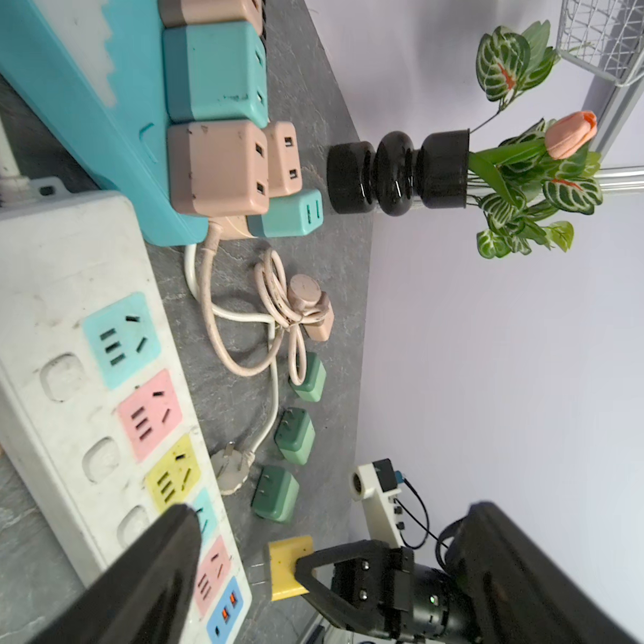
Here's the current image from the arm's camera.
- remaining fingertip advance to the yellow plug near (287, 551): 5 in
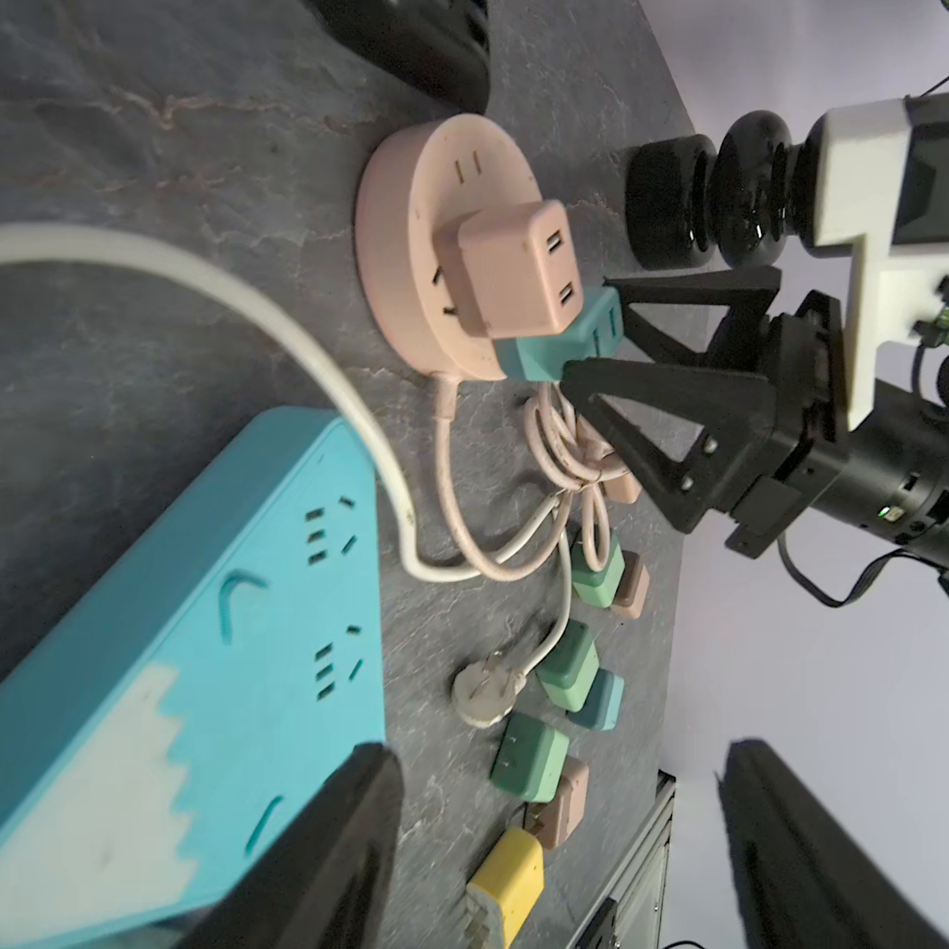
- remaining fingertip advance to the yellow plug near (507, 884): 4 in
